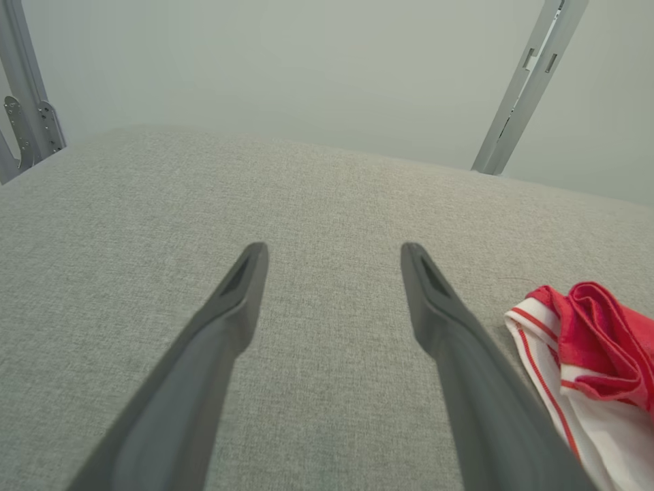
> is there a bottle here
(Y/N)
N.
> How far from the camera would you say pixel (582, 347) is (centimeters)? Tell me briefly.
About 18.5 cm from the camera.
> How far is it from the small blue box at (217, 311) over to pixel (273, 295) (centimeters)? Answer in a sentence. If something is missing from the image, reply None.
None
